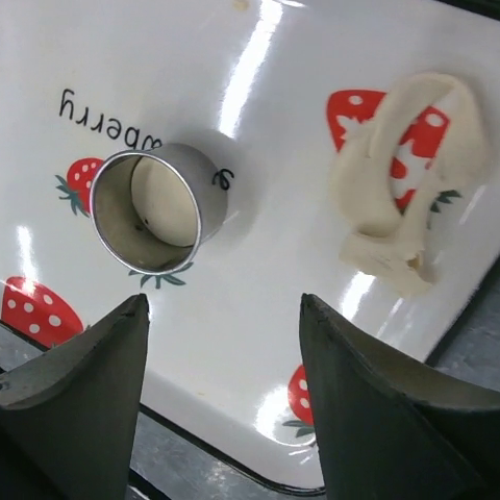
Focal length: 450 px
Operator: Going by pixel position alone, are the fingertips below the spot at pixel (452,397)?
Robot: No.
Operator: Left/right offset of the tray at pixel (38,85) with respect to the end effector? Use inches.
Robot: Left by 4.1 in.
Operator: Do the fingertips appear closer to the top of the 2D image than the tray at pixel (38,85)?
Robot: No.
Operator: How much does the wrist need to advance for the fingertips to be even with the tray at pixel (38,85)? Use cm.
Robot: Approximately 14.6 cm.
